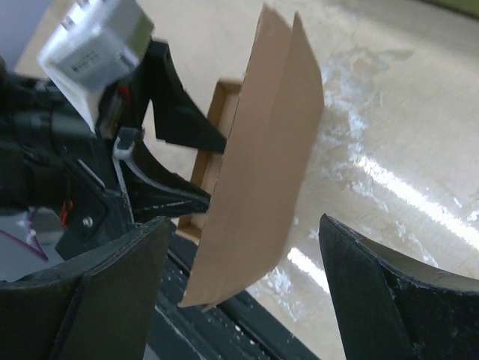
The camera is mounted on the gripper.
Operator: how far do I still have to push forward to be even with the cardboard at (278, 112)
In centimetres, please. Number only.
Robot: 10.8
Operator: Check whether the end effector's approach axis comes within 5 cm of the cardboard at (278, 112). (yes/no)
Robot: yes
